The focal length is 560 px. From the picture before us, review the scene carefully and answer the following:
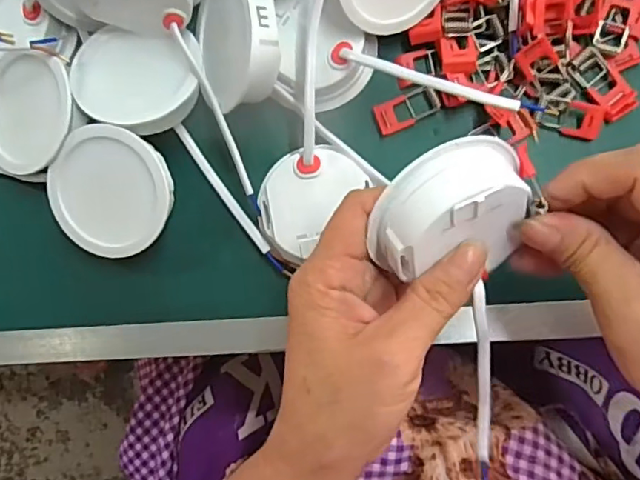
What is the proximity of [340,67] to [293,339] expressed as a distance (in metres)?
0.157

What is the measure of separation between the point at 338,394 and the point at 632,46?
0.254 meters

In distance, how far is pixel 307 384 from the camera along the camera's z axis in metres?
0.217

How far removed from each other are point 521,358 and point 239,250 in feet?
0.718

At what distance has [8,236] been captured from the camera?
0.345 m

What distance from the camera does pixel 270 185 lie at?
311mm

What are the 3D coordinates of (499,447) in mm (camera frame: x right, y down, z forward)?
(105, 122, 329)

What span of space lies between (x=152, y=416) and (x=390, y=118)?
0.308 m

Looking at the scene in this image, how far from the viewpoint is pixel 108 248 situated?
12.47 inches

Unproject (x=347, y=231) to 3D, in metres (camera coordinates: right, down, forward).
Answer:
(0.011, -0.003, 0.229)

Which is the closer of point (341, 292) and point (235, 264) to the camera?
point (341, 292)

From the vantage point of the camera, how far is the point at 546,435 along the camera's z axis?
1.116ft

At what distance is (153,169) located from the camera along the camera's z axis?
11.82 inches

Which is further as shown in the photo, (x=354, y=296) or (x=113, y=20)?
(x=113, y=20)

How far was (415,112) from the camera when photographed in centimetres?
32.3

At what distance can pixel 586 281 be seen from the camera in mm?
223

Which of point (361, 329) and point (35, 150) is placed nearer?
point (361, 329)

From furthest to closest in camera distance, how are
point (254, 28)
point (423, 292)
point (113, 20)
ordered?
point (113, 20)
point (254, 28)
point (423, 292)

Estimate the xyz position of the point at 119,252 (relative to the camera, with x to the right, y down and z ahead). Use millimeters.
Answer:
(-113, 7, 316)

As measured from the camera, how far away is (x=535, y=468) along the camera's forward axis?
1.078ft

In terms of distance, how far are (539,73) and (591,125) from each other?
0.040 meters

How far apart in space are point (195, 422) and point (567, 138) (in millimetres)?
323

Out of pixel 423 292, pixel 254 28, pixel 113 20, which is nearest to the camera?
pixel 423 292
